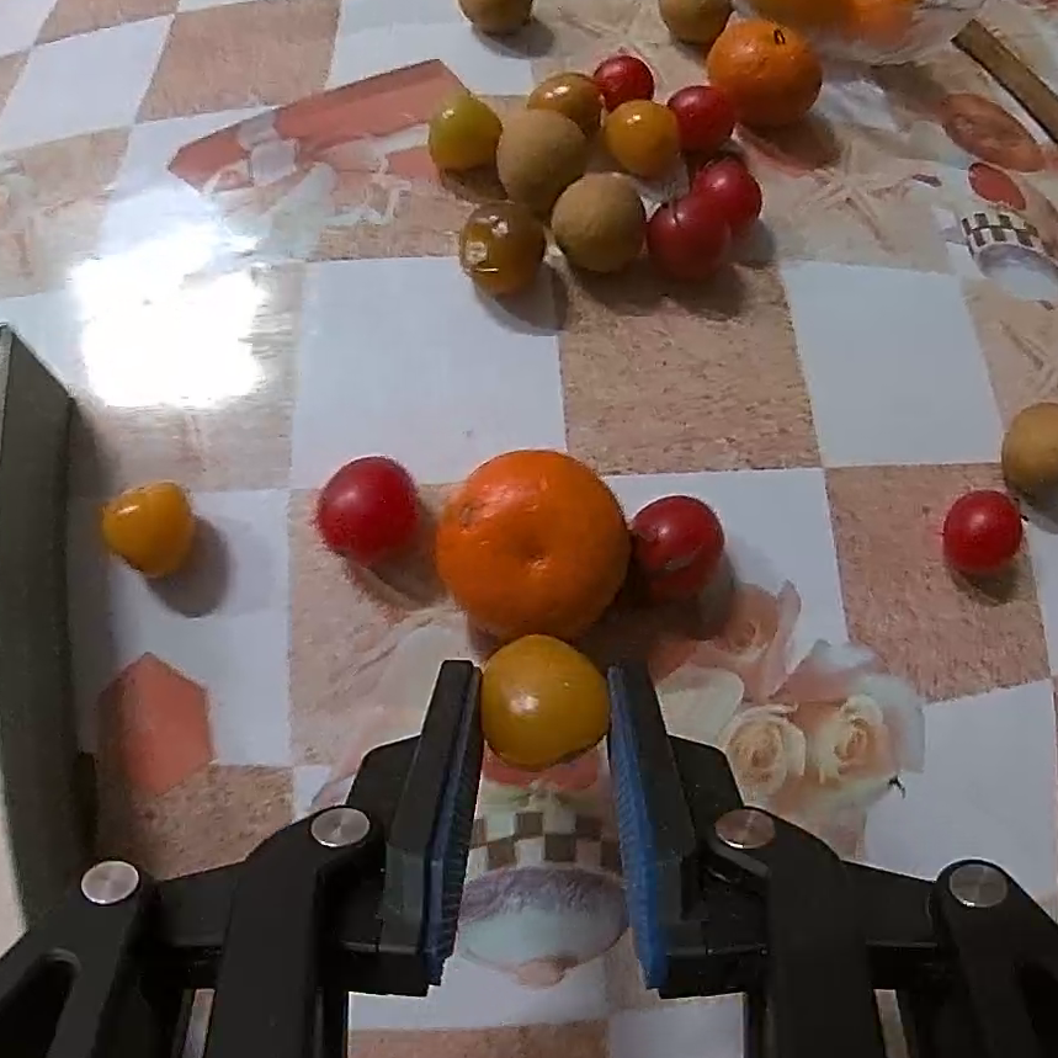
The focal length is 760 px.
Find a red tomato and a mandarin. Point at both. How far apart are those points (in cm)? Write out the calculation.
Red tomato: pixel (370, 505), depth ≈ 15.3 cm
Mandarin: pixel (535, 543), depth ≈ 14.0 cm
Difference across the image ≈ 3.5 cm
Depth difference = 15.3 - 14.0 = 1.3 cm
Total distance = √(difference across the image² + depth difference²) = √(3.5² + 1.3²) = 3.7 cm
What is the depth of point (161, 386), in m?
0.175
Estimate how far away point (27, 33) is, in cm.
21.4
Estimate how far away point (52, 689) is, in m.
0.140
